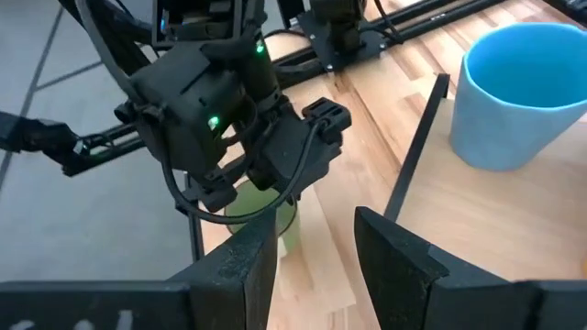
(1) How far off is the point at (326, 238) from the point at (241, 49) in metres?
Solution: 0.303 meters.
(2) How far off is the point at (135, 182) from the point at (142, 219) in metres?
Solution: 0.266 meters.
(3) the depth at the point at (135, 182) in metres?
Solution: 1.743 meters.
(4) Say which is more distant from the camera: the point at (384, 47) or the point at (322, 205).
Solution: The point at (384, 47).
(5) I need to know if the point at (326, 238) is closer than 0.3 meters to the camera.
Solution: No.
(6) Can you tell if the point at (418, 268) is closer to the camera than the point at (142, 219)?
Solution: Yes.
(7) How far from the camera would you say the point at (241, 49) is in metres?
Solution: 0.201 meters.
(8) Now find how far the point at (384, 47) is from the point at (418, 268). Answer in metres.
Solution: 0.584 meters.
